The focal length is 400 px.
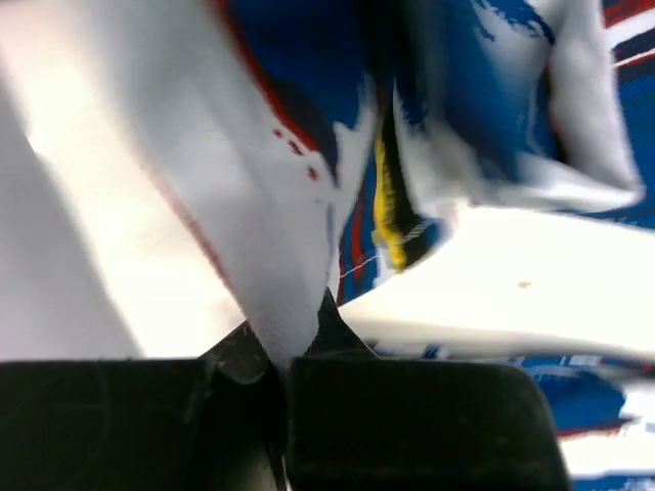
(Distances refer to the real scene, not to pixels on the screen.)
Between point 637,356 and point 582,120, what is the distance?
0.133 metres

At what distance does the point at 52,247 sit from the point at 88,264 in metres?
0.028

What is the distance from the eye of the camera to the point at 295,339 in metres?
0.092

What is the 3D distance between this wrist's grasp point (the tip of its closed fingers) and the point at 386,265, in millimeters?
71

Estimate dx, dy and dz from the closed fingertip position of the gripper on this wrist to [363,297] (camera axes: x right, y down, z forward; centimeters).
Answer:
(3.0, 1.0, 7.7)

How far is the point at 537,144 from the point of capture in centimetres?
16.3

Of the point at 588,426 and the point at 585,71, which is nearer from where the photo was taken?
the point at 585,71

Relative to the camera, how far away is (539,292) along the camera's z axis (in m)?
0.203

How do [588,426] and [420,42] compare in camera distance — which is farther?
[588,426]

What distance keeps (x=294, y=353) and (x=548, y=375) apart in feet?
0.615

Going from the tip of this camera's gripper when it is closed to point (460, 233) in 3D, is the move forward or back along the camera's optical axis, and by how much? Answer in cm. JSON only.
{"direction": "forward", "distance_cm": 5.0}

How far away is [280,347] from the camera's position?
0.287ft

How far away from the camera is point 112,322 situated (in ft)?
0.923

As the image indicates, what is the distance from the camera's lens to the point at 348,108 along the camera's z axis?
0.562ft

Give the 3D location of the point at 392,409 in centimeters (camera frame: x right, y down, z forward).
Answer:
(0.6, 1.3, 3.2)

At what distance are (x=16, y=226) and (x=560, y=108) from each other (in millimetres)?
308

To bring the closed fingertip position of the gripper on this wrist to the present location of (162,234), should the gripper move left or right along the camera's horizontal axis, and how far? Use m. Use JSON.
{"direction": "left", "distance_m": 0.089}

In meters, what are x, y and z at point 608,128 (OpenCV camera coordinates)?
(0.113, -0.047, 0.155)

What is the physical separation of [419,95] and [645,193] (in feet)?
0.344

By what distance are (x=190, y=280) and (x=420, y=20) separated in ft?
0.610

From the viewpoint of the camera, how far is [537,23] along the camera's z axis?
0.150m

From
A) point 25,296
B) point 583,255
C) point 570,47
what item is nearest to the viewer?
point 570,47

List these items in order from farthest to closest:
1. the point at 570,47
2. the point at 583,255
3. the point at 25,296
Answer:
the point at 25,296, the point at 583,255, the point at 570,47

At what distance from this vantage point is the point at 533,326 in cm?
21.2

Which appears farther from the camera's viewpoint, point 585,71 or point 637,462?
point 637,462

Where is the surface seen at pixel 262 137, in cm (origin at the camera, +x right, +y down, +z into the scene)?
(-2.4, -4.7, 17.0)

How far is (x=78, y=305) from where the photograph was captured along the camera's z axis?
0.282m
